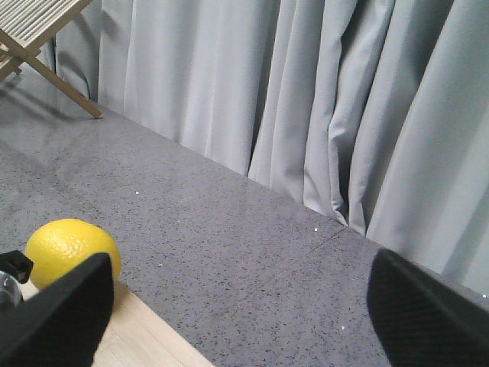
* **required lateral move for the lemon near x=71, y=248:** left
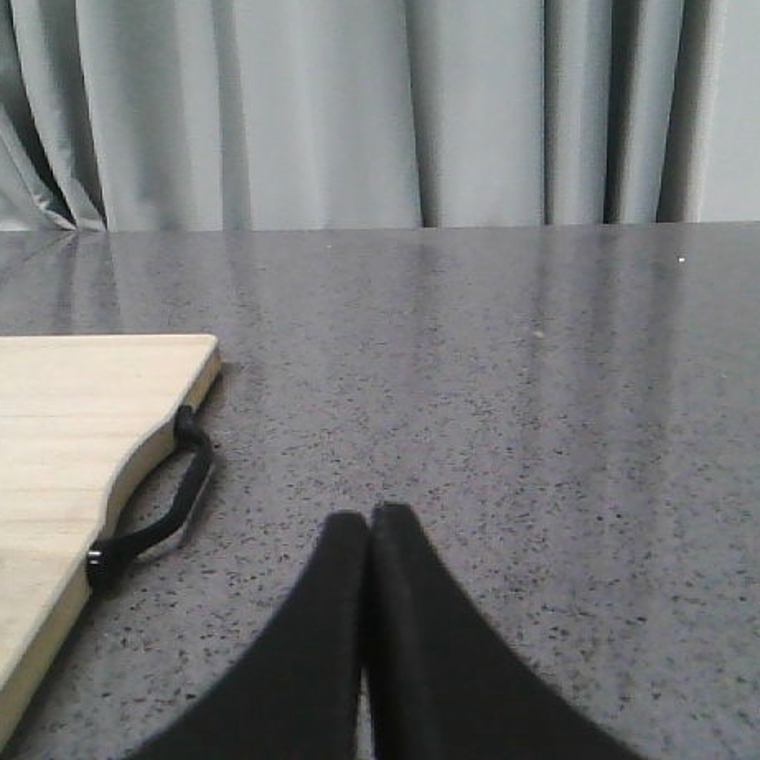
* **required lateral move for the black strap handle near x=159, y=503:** left
